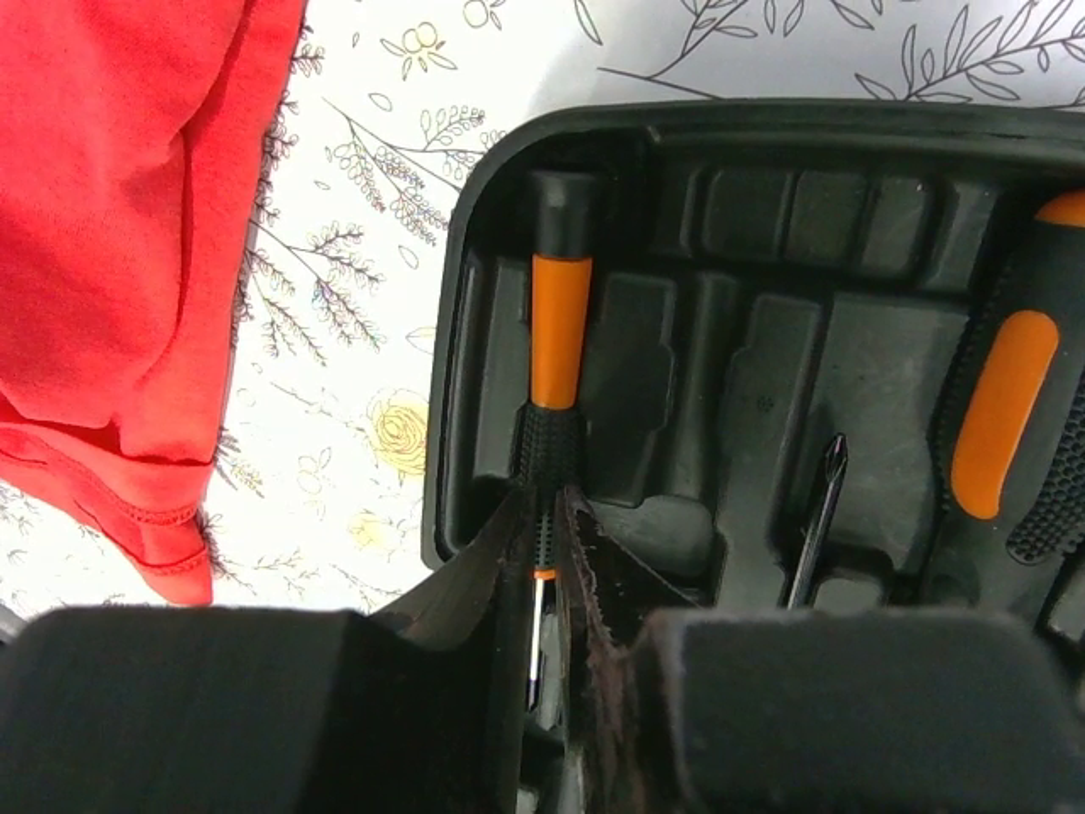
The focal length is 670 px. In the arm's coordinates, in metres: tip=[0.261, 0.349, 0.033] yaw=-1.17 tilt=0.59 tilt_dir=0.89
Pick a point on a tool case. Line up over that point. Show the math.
Tool case: pixel (801, 253)
Spot straight below the gripper: (579, 448)
Offset right in the picture ≈ 0.049 m
Offset up in the picture ≈ 0.053 m
Picture right, in the arm's axes = (cos(yaw), sin(yaw)) = (cos(-1.17), sin(-1.17)) = (0.390, -0.921)
Picture up, in the arm's axes = (-sin(yaw), cos(yaw)) = (0.921, 0.390)
Move = offset right × picture right + offset up × picture up = 0.049 × (0.390, -0.921) + 0.053 × (0.921, 0.390) = (0.068, -0.024) m
New position = tip + move = (0.261, 0.349) + (0.068, -0.024) = (0.329, 0.325) m
Distance to move = √(0.068² + (-0.024)²) = 0.072 m
Lined up to begin with (within 0.02 m)? 0.072 ≥ 0.02, so no
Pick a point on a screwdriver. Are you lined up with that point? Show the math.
Screwdriver: pixel (563, 233)
Spot straight below the gripper: (579, 448)
Offset right in the picture ≈ 0.006 m (measured parallel to the ground, though from here the point appears left of the landing spot)
Offset up in the picture ≈ 0.058 m
Picture right, in the arm's axes = (cos(yaw), sin(yaw)) = (cos(-1.17), sin(-1.17)) = (0.390, -0.921)
Picture up, in the arm's axes = (-sin(yaw), cos(yaw)) = (0.921, 0.390)
Move = offset right × picture right + offset up × picture up = 0.006 × (0.390, -0.921) + 0.058 × (0.921, 0.390) = (0.056, 0.017) m
New position = tip + move = (0.261, 0.349) + (0.056, 0.017) = (0.317, 0.366) m
Distance to move = √(0.056² + 0.017²) = 0.059 m
Lined up (within 0.02 m)? 0.059 ≥ 0.02, so no
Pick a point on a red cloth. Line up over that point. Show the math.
Red cloth: pixel (138, 114)
Spot straight below the gripper: (579, 448)
Offset right in the picture ≈ -0.087 m
Offset up in the picture ≈ 0.081 m
Picture right, in the arm's axes = (cos(yaw), sin(yaw)) = (cos(-1.17), sin(-1.17)) = (0.390, -0.921)
Picture up, in the arm's axes = (-sin(yaw), cos(yaw)) = (0.921, 0.390)
Move = offset right × picture right + offset up × picture up = -0.087 × (0.390, -0.921) + 0.081 × (0.921, 0.390) = (0.041, 0.112) m
New position = tip + move = (0.261, 0.349) + (0.041, 0.112) = (0.302, 0.461) m
Distance to move = √(0.041² + 0.112²) = 0.119 m
Lined up to begin with (within 0.02 m)? 0.119 ≥ 0.02, so no
